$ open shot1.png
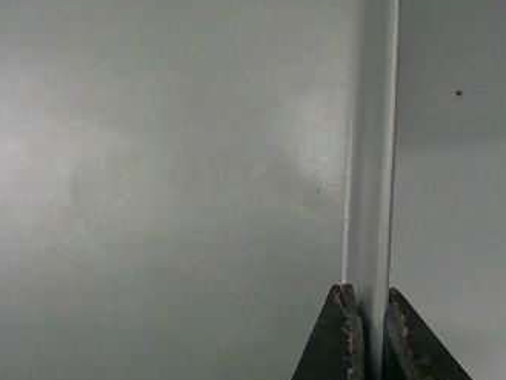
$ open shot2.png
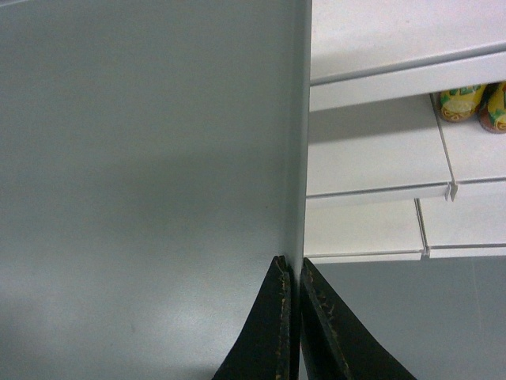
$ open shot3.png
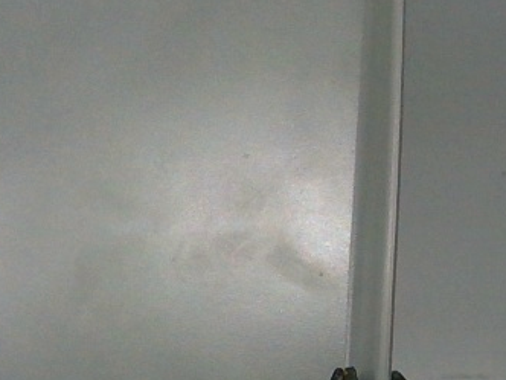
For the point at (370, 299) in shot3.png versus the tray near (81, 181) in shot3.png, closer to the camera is the point at (370, 299) in shot3.png.
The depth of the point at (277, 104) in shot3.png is 12.7cm.
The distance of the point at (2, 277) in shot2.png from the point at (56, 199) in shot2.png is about 4.0cm.
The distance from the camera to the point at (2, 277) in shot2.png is 13.8cm.
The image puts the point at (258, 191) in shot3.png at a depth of 12.1cm.
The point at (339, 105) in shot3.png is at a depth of 12.2cm.
